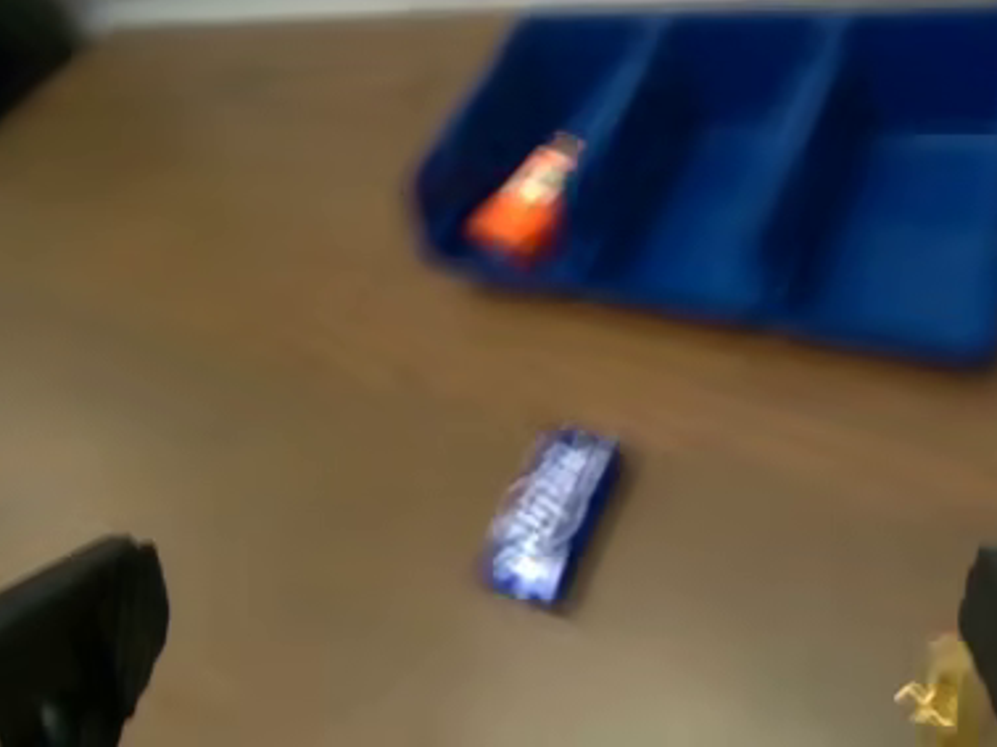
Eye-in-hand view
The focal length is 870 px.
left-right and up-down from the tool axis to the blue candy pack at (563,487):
Left: 0.9 centimetres, then down: 18.7 centimetres
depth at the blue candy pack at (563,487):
38.1 centimetres
